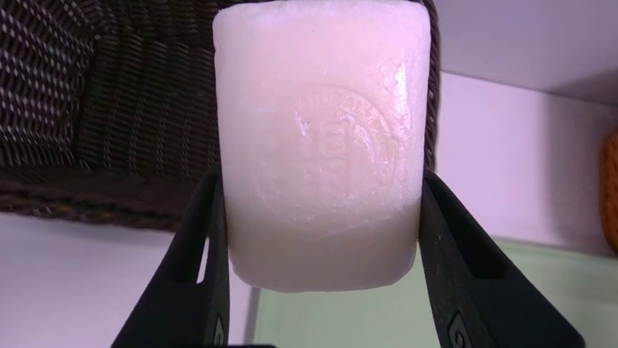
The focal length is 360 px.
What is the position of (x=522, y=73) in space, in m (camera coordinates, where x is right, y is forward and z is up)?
(0.215, 0.367, 0.101)

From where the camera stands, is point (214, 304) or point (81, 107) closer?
point (214, 304)

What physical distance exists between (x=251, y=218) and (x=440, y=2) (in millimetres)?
264

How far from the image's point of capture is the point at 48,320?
260mm

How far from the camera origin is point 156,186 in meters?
0.271

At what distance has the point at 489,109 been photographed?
377mm

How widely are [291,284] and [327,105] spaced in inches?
2.25

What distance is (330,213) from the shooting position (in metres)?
0.106

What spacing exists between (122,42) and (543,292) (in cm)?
44.8

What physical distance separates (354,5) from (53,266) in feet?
0.991

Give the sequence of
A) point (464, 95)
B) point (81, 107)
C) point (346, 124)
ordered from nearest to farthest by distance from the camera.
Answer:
point (346, 124), point (81, 107), point (464, 95)

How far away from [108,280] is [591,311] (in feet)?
1.416

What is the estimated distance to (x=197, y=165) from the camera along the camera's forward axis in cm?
30.2

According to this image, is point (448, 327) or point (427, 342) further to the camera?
point (427, 342)

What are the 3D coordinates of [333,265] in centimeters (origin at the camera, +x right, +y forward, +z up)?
(0.8, 11.0, -2.9)

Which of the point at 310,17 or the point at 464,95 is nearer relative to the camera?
the point at 310,17

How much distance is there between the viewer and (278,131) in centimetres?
10.2

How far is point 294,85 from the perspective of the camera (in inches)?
3.92

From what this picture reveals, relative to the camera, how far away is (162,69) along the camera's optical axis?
12.47 inches

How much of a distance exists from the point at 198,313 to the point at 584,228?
16.18 inches

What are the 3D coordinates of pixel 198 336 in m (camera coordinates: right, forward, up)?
(-0.022, 0.069, -0.033)

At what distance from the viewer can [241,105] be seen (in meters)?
0.102

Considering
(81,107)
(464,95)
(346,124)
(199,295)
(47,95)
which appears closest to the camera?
(199,295)
